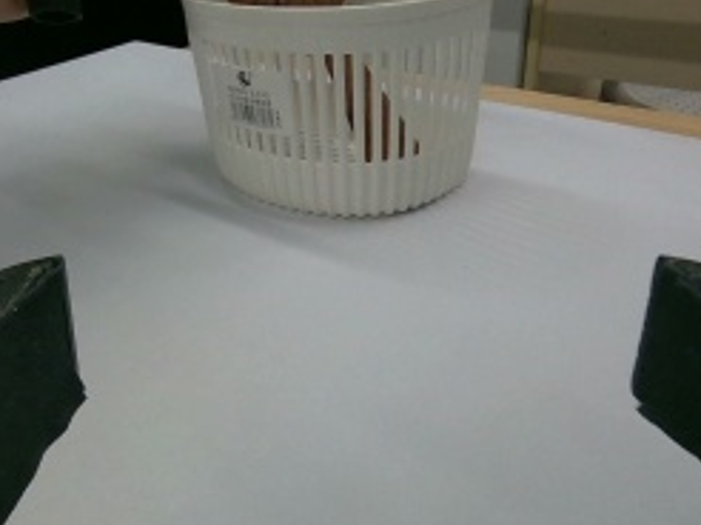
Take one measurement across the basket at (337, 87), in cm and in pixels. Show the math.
Real size ≈ 14.1 cm
Edges: (210, 125), (486, 35)
Size in the image = √((486 - 210)² + (125 - 35)²) = 290 px
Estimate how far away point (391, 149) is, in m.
0.286
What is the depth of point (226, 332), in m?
0.238
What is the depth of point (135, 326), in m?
0.244
